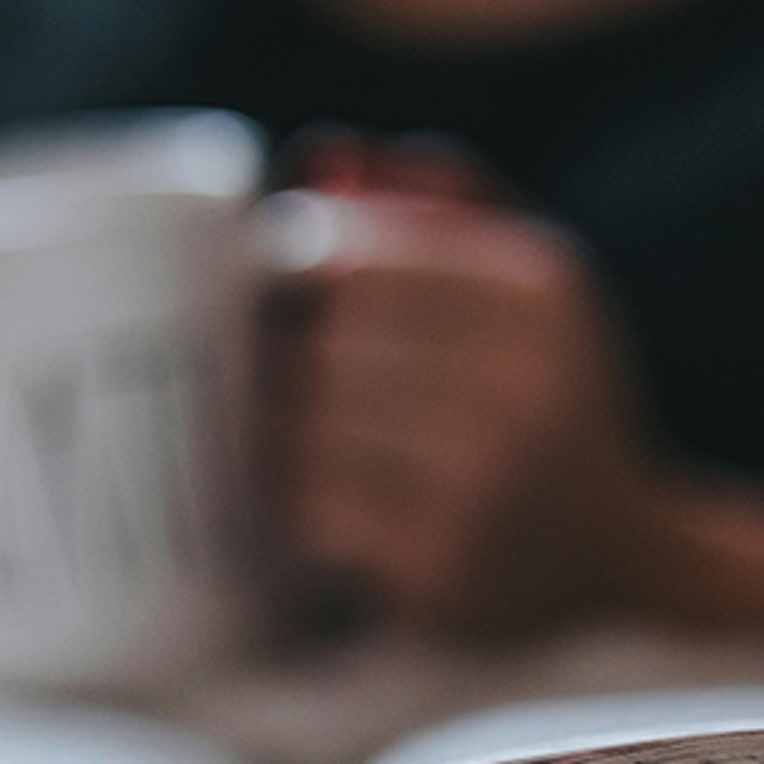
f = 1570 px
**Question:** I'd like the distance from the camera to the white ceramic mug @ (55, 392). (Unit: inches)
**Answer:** 11.3

